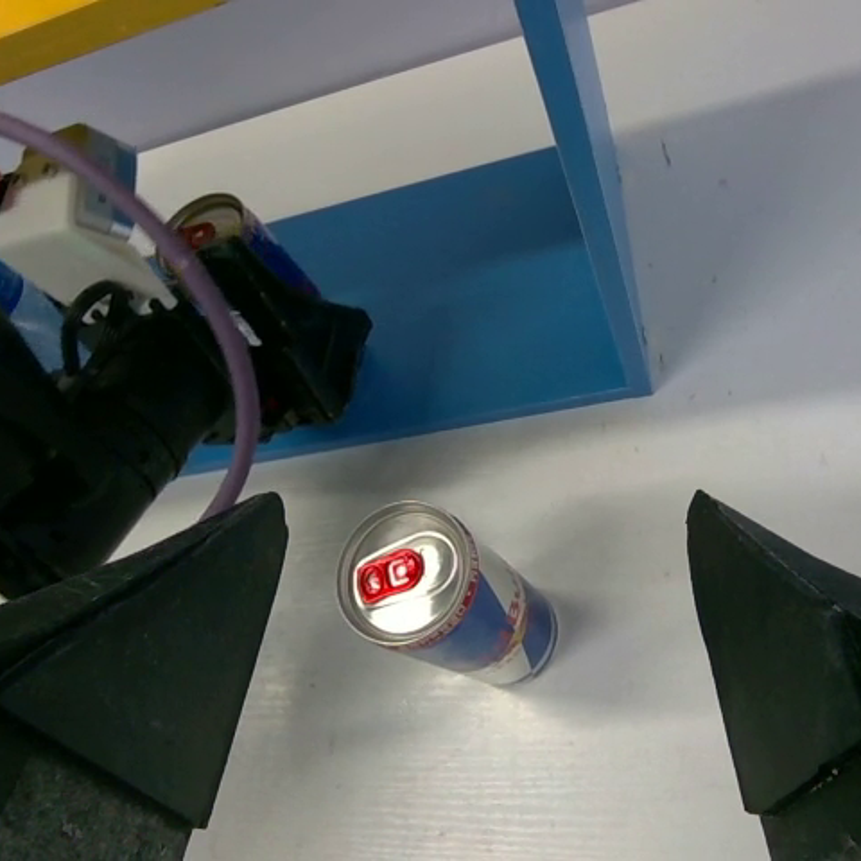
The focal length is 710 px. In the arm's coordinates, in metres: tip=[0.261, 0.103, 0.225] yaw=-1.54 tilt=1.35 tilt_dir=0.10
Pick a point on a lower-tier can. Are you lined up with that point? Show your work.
Lower-tier can: pixel (427, 592)
Spot straight below the gripper: (645, 663)
Error right in the picture ≈ -0.053 m
Error up in the picture ≈ 0.007 m
Picture right, in the arm's axes = (cos(yaw), sin(yaw)) = (cos(-1.54), sin(-1.54)) = (0.031, -1.000)
Picture up, in the arm's axes = (-sin(yaw), cos(yaw)) = (1.000, 0.031)
Move = error right × picture right + error up × picture up = -0.053 × (0.031, -1.000) + 0.007 × (1.000, 0.031) = (0.005, 0.053) m
Target = tip + move = (0.261, 0.103) + (0.005, 0.053) = (0.266, 0.156) m
Length of the move = √(0.005² + 0.053²) = 0.053 m
Lined up (within 0.02 m)? 0.053 ≥ 0.02, so no
